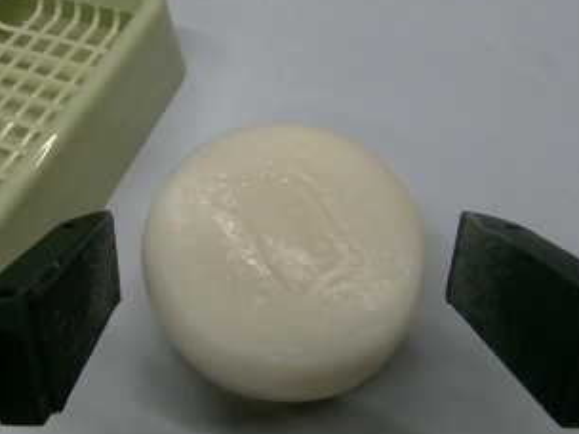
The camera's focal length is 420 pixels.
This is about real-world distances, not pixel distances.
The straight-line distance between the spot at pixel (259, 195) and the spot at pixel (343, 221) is 2.0 cm.
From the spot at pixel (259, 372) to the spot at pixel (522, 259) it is 5.2 cm.
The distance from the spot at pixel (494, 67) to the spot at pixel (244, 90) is 10.0 cm.
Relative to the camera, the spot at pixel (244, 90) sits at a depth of 16.0 cm.
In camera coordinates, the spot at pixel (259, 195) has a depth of 9.5 cm.
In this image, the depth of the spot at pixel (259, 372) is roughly 8.0 cm.
